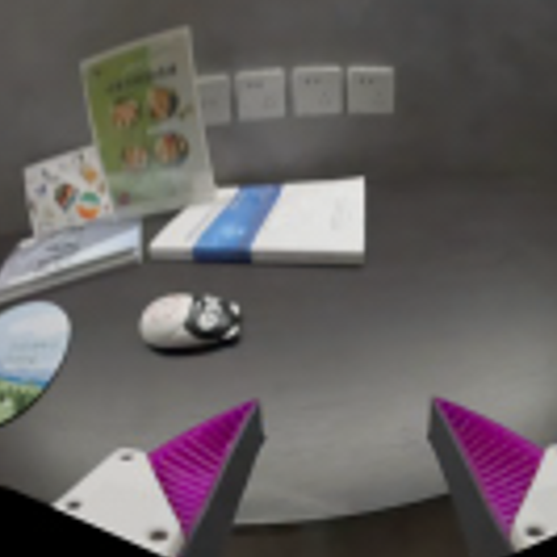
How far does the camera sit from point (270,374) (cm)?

Approximately 27.1 centimeters.

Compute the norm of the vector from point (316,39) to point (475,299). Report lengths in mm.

Approximately 410 millimeters.

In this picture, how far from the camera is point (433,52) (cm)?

Approximately 44.5 centimeters.

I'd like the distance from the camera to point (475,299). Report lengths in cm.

Approximately 31.3 centimeters.

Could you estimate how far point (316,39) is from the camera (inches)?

Approximately 17.4 inches.

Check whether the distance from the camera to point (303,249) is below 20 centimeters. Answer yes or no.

No.

